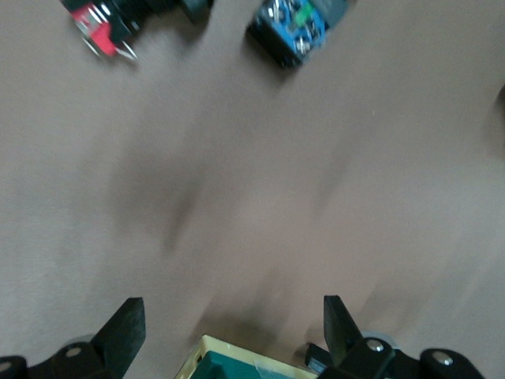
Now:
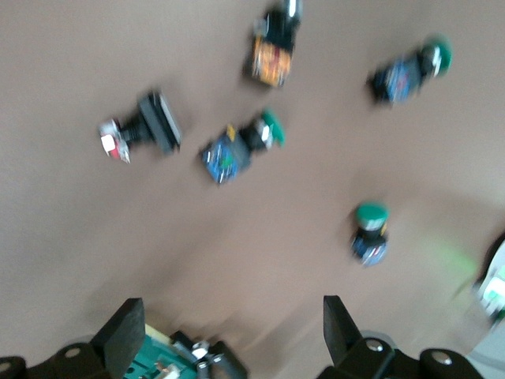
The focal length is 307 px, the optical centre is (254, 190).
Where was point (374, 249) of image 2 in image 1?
out of view
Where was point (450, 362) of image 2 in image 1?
on the gripper
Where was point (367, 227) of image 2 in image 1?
out of view
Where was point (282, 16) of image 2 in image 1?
out of view
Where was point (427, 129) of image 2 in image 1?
out of view
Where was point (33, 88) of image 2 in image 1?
out of view
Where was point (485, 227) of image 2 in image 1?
out of view
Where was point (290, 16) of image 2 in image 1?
out of view
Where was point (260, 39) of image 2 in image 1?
out of view
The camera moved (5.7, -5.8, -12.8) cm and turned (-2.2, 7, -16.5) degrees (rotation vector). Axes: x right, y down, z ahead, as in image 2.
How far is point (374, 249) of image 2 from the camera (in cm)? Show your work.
Match in image 1: out of view, so can't triangulate
Depth: about 39.0 cm
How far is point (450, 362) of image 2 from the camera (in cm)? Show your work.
Match in image 1: it moves with the camera, so can't triangulate
Depth: about 9.2 cm
